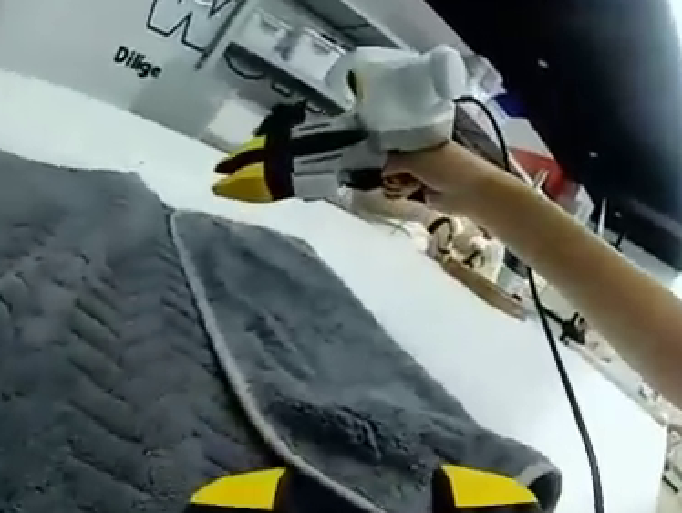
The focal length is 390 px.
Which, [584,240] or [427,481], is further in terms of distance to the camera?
[584,240]

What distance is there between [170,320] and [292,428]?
0.257ft

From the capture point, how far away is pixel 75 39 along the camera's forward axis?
175.8 cm

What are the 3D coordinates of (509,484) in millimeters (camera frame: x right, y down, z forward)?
(45, 60, 83)

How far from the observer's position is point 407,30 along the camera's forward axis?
277.7 cm

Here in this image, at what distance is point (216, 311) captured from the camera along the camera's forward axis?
0.654ft

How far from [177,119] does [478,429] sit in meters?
1.868

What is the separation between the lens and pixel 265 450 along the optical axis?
0.408ft

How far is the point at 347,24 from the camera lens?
2304mm

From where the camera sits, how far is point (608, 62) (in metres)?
2.191

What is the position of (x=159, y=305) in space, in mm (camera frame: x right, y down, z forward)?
(-89, 22, 175)

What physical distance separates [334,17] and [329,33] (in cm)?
20.3

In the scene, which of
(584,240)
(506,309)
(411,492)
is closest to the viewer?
(411,492)

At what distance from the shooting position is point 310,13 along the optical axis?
7.773 ft

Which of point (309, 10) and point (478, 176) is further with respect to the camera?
point (309, 10)

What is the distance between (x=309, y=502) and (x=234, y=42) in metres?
2.262

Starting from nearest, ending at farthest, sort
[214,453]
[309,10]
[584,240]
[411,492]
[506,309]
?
[214,453], [411,492], [584,240], [506,309], [309,10]

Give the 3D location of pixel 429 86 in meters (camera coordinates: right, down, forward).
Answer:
(0.055, -0.110, 0.228)

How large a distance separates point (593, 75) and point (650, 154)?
3.533ft

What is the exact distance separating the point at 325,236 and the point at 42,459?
557mm

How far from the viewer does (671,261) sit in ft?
12.989

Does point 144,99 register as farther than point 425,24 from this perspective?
No

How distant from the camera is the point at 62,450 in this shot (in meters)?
0.076
